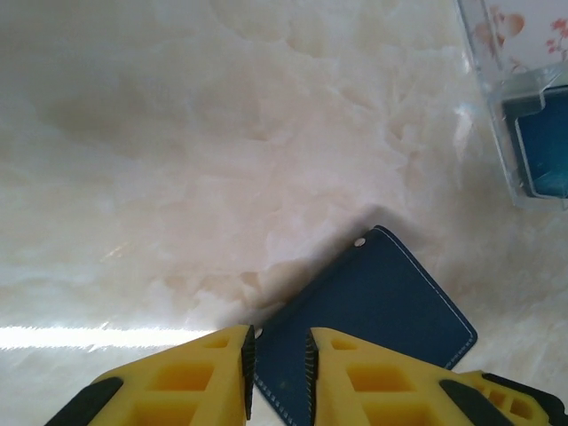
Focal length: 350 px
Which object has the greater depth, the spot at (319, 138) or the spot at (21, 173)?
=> spot at (319, 138)
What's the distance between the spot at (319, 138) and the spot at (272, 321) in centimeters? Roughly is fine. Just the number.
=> 9
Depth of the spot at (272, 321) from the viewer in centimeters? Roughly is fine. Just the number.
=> 17
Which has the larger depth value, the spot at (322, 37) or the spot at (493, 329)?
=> spot at (493, 329)
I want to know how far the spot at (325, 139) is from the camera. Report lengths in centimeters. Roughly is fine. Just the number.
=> 18
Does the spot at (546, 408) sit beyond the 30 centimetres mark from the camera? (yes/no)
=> No.
